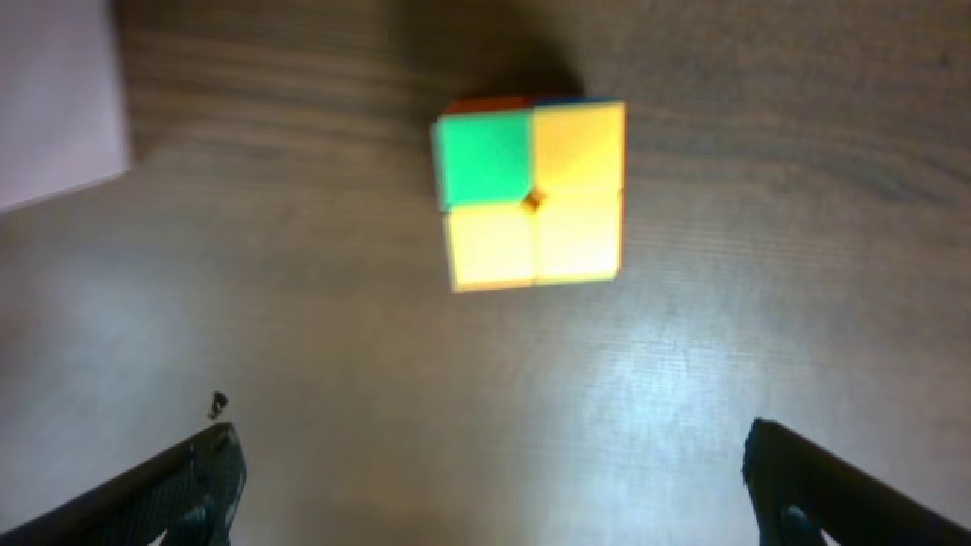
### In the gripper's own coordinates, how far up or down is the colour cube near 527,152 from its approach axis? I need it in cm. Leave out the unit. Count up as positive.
4.4

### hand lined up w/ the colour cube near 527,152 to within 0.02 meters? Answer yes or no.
no

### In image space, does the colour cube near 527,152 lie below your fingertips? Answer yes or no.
no

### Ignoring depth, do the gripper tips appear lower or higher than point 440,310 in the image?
lower

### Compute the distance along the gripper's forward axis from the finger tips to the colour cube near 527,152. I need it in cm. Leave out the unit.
6.6

